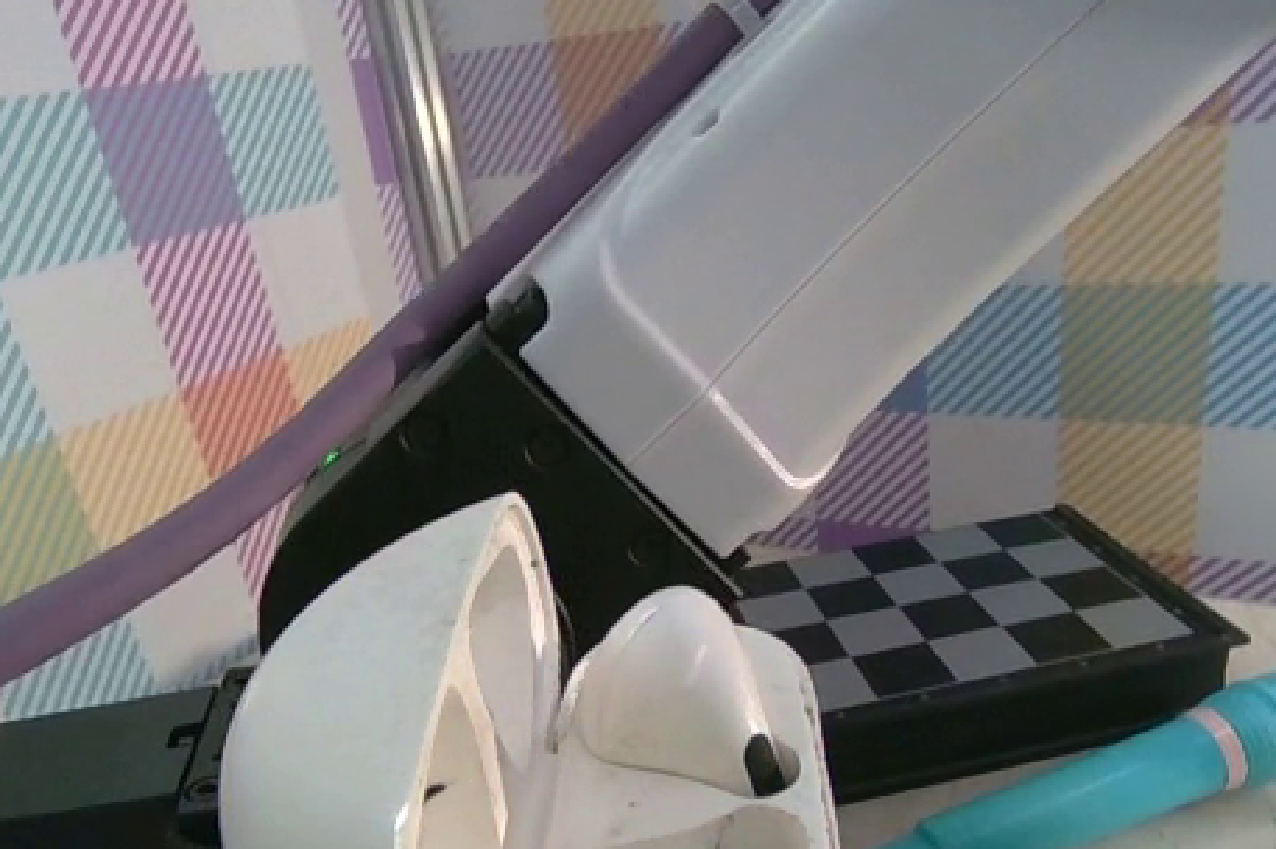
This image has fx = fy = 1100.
If the lid were nudged toward the picture's centre line, which way would it travel, right or left?

Right

Which side of the docked earbud seen at x=665, y=691 is the inner side, facing the lid, in the image, left or right?

Left

